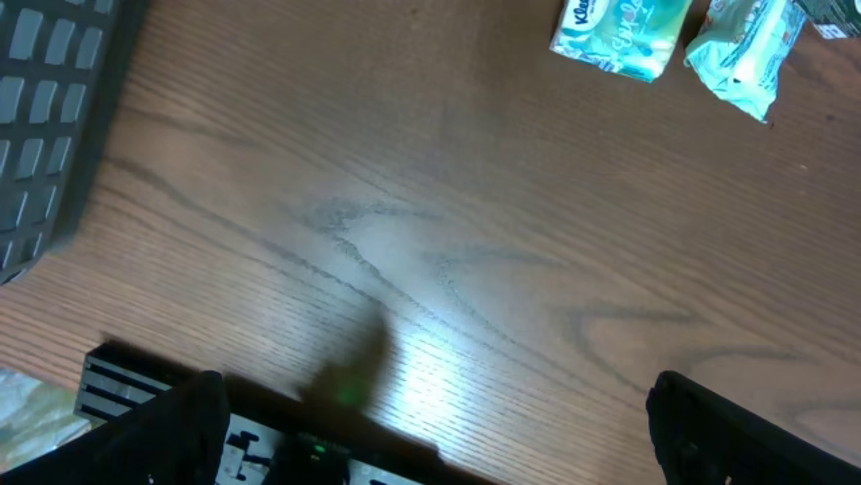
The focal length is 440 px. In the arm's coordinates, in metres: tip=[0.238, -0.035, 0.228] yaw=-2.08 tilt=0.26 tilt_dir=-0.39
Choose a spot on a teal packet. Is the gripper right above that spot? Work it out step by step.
Teal packet: at (740, 47)
Going straight down, the gripper lands at: (441, 227)
Gap right in the picture ≈ 0.177 m
Gap up in the picture ≈ 0.118 m
Picture right, in the arm's axes = (cos(yaw), sin(yaw)) = (cos(-2.08), sin(-2.08)) = (-0.487, -0.873)
Picture up, in the arm's axes = (-sin(yaw), cos(yaw)) = (0.873, -0.487)
Move = gap right × picture right + gap up × picture up = 0.177 × (-0.487, -0.873) + 0.118 × (0.873, -0.487) = (0.017, -0.212) m
Target = tip + move = (0.238, -0.035) + (0.017, -0.212) = (0.255, -0.247) m
Distance to move = √(0.017² + (-0.212)²) = 0.213 m
Lined up (within 0.02 m)? 0.213 ≥ 0.02, so no
